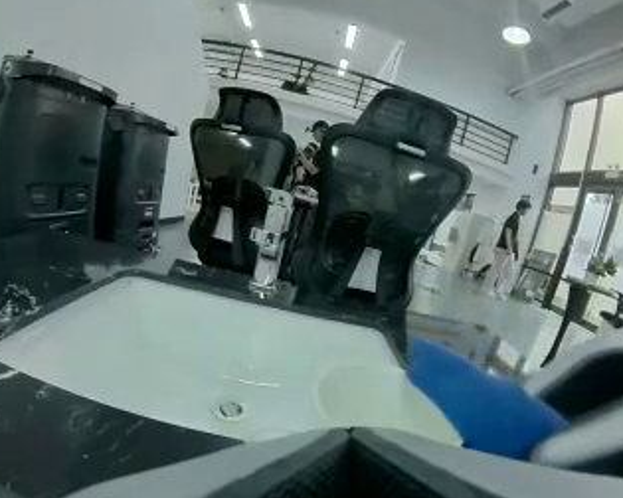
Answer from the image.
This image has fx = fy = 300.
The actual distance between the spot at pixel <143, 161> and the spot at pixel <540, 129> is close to 251.1 in.
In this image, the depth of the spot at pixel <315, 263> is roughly 42.8 in.
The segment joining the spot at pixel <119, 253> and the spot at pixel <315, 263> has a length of 26.5 in.
